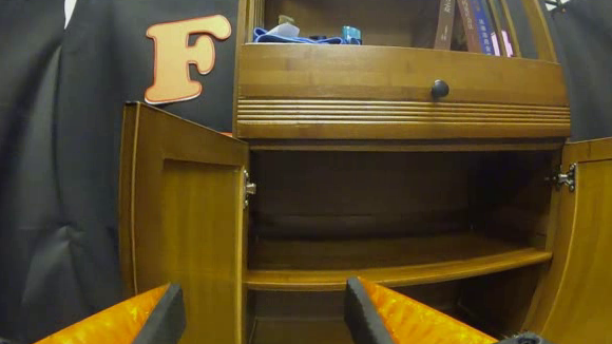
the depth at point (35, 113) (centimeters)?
71.3 cm from the camera.
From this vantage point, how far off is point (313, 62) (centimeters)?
Close to 44.7 cm.
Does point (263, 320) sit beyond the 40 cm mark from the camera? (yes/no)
yes
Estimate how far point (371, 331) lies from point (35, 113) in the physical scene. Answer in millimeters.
Looks like 1016 mm.
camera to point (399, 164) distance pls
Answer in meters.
Somewhere near 0.812 m.
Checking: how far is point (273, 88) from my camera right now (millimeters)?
441 mm or so.
